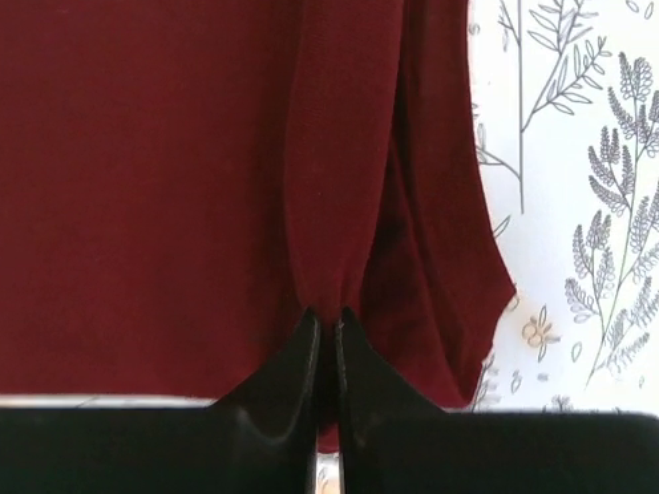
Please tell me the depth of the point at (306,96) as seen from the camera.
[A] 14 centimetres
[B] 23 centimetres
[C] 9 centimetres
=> [A]
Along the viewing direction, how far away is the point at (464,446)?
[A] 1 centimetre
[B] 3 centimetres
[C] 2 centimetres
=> [B]
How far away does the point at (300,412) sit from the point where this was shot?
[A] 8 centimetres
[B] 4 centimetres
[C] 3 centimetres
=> [A]
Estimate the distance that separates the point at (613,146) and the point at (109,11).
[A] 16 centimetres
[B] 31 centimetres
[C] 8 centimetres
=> [A]
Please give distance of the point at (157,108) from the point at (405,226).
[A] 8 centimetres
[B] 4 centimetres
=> [A]
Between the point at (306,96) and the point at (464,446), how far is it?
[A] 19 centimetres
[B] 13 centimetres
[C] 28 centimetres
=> [B]
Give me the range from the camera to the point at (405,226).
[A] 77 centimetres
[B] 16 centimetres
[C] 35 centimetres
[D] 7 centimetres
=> [B]
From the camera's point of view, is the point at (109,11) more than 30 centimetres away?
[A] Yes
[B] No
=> [B]
